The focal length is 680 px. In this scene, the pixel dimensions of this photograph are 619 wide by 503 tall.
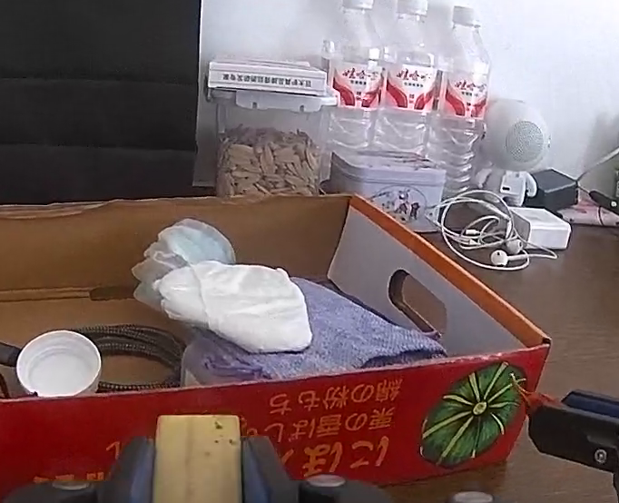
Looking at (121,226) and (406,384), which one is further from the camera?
(121,226)

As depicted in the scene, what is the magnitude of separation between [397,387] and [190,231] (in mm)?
197

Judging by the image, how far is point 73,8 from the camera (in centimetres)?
54.9

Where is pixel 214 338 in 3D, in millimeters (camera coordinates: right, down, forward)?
(-45, 41, 320)

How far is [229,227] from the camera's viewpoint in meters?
0.469

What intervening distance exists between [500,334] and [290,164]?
33.4 centimetres

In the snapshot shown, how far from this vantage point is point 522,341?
1.074 ft

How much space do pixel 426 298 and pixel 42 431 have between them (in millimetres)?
255

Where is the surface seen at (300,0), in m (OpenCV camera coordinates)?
(-0.003, -0.268, 0.692)

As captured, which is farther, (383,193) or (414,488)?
(383,193)

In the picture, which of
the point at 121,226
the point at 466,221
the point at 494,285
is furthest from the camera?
the point at 466,221

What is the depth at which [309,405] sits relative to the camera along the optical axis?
26.4 centimetres

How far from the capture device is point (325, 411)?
0.269m

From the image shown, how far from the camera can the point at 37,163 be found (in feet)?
1.927

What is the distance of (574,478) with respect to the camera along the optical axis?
0.329m

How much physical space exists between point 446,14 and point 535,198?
9.29 inches

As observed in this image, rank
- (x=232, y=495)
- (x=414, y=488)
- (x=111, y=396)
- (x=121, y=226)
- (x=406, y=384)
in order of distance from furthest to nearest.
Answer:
(x=121, y=226), (x=414, y=488), (x=406, y=384), (x=111, y=396), (x=232, y=495)

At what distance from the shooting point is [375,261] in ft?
1.522

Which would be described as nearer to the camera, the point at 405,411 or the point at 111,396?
the point at 111,396

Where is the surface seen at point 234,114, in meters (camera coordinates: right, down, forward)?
(-0.065, -0.123, 0.599)

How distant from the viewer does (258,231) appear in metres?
0.479

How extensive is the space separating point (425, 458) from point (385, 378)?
6.1 centimetres

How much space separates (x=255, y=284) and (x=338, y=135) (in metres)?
0.362
